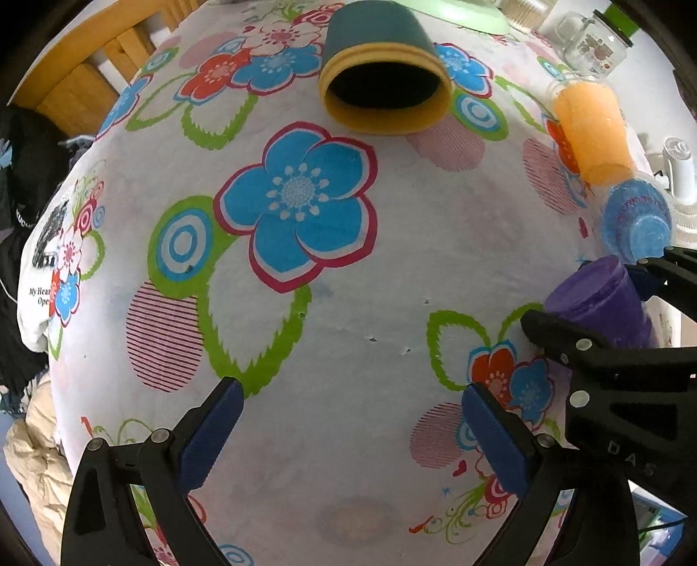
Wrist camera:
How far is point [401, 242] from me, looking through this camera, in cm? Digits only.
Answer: 12.6
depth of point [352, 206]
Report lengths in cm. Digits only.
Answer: 12.7
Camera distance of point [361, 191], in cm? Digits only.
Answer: 12.7
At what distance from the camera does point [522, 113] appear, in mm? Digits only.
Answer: 140
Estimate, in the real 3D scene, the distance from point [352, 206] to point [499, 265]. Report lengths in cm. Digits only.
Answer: 8.4
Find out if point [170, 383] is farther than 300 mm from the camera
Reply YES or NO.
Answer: NO
